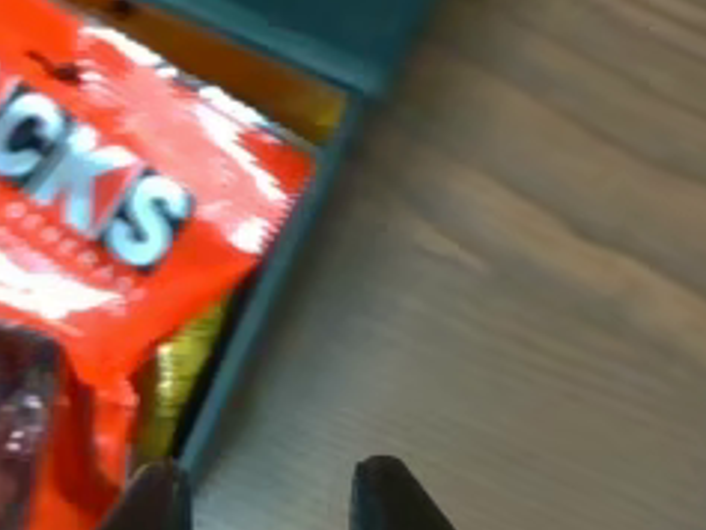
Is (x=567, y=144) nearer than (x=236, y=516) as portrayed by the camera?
Yes

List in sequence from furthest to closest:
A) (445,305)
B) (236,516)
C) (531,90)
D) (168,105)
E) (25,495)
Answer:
(236,516)
(445,305)
(531,90)
(25,495)
(168,105)

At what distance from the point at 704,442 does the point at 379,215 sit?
0.373 ft

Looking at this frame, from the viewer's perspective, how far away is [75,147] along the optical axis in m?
0.215

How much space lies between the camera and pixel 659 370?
0.286 meters

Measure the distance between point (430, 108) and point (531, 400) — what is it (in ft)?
0.298

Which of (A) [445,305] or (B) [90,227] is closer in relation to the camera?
(B) [90,227]

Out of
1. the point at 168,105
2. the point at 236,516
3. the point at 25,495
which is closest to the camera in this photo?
the point at 168,105

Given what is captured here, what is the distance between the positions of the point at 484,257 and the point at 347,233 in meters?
0.039

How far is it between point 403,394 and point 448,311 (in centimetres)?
2.9

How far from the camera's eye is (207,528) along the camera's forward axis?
1.021 feet

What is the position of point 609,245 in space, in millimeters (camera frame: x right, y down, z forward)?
(70, -6, 274)

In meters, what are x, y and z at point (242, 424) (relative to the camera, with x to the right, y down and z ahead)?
(-0.034, 0.048, 0.299)

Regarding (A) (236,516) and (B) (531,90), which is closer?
(B) (531,90)

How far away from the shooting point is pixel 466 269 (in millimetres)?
279

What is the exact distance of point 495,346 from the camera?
286 mm

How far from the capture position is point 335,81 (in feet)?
0.598

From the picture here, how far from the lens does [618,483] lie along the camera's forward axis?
29.8cm

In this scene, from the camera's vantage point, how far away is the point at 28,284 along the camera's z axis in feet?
0.717

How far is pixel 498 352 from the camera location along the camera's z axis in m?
0.286

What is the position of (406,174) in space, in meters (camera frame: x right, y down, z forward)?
(0.014, -0.026, 0.271)
